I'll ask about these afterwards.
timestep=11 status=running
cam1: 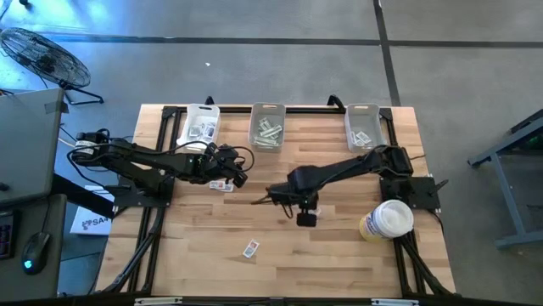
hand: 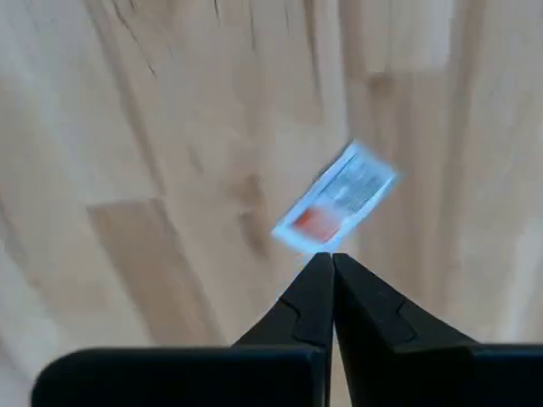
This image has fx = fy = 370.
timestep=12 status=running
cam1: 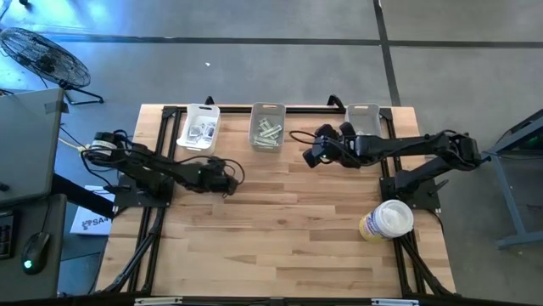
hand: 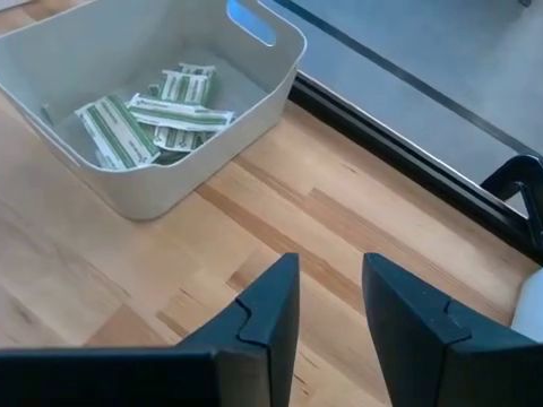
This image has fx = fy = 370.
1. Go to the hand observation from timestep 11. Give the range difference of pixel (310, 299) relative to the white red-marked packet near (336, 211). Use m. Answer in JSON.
{"answer_m": -0.109}
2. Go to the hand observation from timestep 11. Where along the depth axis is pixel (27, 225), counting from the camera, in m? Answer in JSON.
{"answer_m": 0.194}
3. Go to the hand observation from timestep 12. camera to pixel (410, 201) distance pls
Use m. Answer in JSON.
{"answer_m": 0.332}
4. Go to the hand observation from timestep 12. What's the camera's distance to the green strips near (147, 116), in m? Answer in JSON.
{"answer_m": 0.309}
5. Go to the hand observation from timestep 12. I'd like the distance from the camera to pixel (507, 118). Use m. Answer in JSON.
{"answer_m": 1.794}
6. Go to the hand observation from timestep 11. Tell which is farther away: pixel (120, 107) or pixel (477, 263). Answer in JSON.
{"answer": "pixel (477, 263)"}
